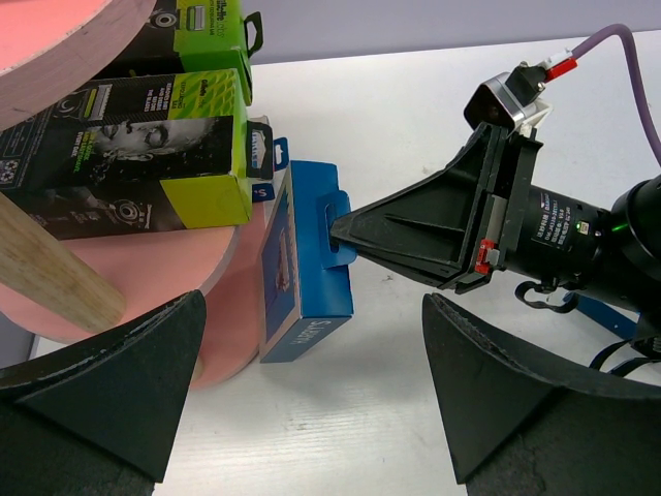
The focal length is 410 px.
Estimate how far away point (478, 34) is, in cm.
67.2
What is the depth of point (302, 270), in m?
0.25
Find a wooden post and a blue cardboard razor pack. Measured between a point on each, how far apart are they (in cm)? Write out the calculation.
Wooden post: at (39, 269), depth ~ 18.2 cm
Blue cardboard razor pack: at (308, 304), depth ~ 23.7 cm
Offset in the image plane ~ 12.1 cm
Depth offset = 23.7 - 18.2 = 5.5 cm
Distance = sqrt(offset in the image plane**2 + depth offset**2) = sqrt(12.1**2 + 5.5**2) = 13.3 cm
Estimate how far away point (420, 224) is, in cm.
24.3
